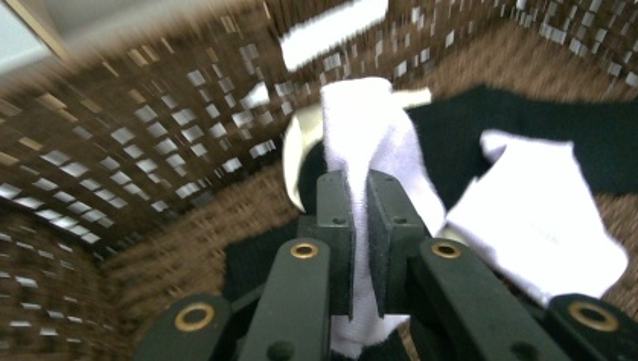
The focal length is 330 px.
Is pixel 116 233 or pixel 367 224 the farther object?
pixel 116 233

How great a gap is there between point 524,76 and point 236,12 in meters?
0.226

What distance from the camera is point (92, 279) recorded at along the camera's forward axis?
17.5cm

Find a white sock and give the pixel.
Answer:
[363,142]

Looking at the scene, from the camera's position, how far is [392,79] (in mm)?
246

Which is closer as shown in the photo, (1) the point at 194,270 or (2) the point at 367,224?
(2) the point at 367,224

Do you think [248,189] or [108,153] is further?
[248,189]

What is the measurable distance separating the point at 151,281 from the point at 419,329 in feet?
0.555

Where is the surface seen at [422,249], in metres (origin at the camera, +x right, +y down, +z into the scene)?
(0.022, 0.015, 0.071)

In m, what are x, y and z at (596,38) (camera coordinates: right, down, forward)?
(0.208, -0.106, 0.245)

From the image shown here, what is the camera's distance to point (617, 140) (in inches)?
8.42

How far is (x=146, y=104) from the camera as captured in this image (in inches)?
5.84

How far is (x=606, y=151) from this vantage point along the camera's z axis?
0.212m

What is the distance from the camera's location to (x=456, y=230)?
0.175m

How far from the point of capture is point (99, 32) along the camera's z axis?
3.980 feet

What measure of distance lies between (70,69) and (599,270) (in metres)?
0.248

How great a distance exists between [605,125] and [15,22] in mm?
1429

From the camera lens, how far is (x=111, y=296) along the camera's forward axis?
0.602 ft
